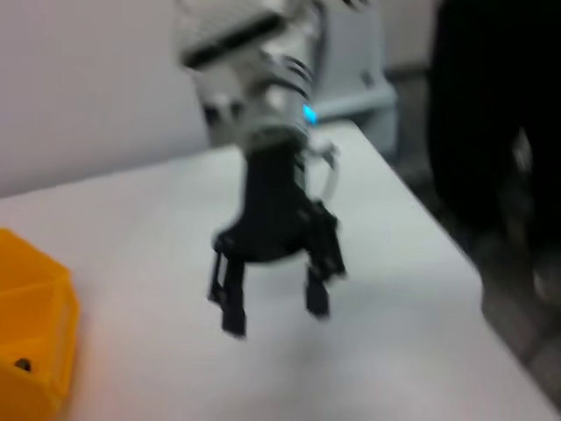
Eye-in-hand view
Seen from the camera, the surface at column 192, row 176 lies at a depth of 745 millimeters.
Seen from the camera, the surface at column 499, row 397 lies at a depth of 384 millimeters.
In this image, the depth of the surface at column 137, row 364 is roughly 468 millimeters.
